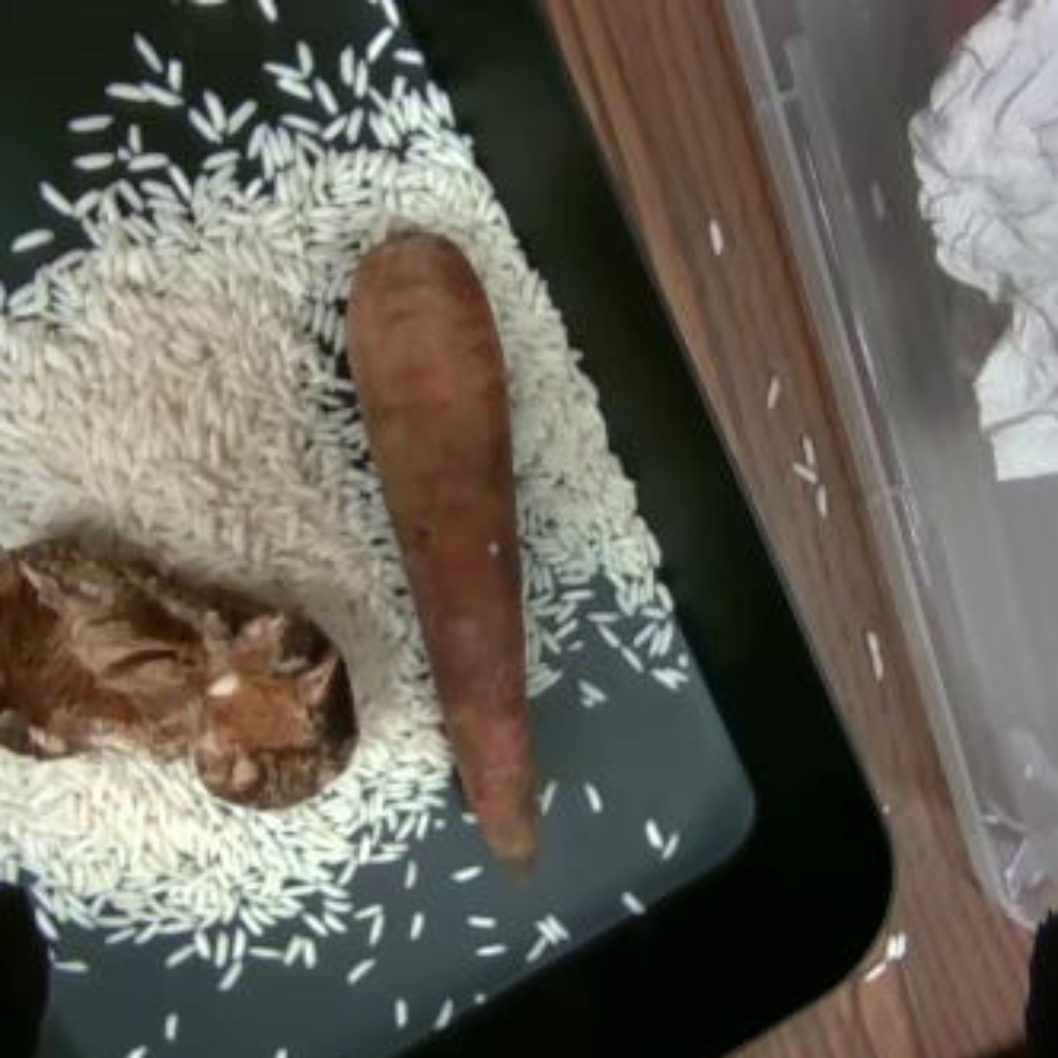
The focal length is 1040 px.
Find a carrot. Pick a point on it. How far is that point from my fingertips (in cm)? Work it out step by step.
Where the fingertips would meet: pixel (530, 943), depth ≈ 9.5 cm
Carrot: pixel (422, 329), depth ≈ 17.3 cm
Forward = object depth - fingertip depth = 17.3 - 9.5 = 7.8 cm
Right of the fingertips ≈ -1.9 cm
Down from the fingertips ≈ -7.5 cm
Total distance = sqrt(forward^2 + right^2 + down^2) = sqrt(7.8^2 + (-1.9)^2 + (-7.5)^2) = 11.0 cm
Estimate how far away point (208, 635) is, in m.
0.18
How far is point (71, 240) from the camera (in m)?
0.18
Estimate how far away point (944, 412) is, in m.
0.22
